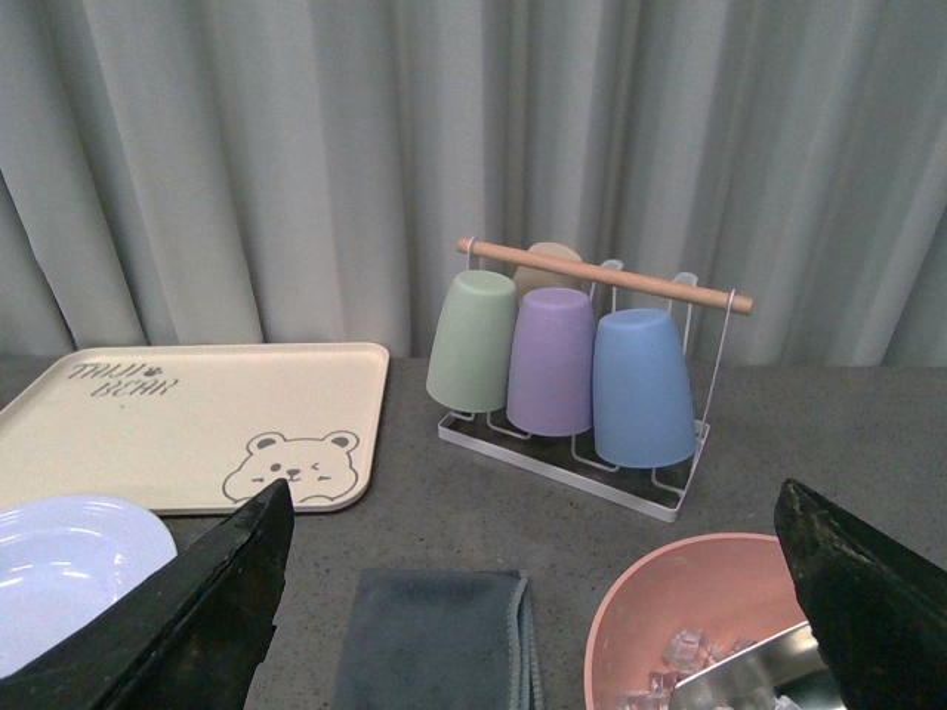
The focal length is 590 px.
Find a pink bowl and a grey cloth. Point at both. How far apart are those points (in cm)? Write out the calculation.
Pink bowl: at (697, 621), depth: about 34.6 cm
Grey cloth: at (438, 636), depth: about 38.1 cm
Gap across the image: about 15.7 cm
Depth gap = 38.1 - 34.6 = 3.5 cm
Straight-line distance = sqrt(gap across the image^2 + depth gap^2) = sqrt(15.7^2 + 3.5^2) = 16.1 cm
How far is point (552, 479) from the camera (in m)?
0.526
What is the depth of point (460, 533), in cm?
47.2
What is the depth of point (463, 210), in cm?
63.8
